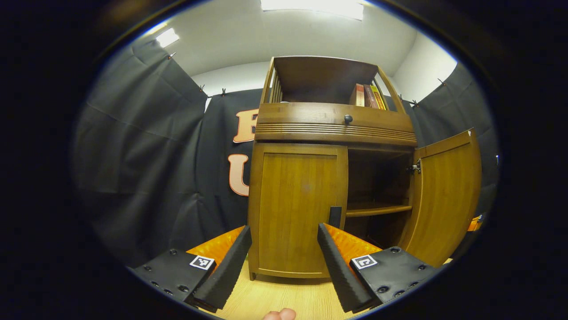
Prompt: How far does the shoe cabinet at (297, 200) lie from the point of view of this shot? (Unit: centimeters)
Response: 39.9 centimeters

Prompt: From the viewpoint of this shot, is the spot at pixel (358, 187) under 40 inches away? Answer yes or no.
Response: Yes

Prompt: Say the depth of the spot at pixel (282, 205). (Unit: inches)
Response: 15.8 inches

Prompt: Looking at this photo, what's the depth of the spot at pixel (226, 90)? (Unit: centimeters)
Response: 120.8 centimeters

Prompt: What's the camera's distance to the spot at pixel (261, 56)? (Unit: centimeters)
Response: 141.6 centimeters

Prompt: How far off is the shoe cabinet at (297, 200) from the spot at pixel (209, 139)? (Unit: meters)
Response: 0.947 meters

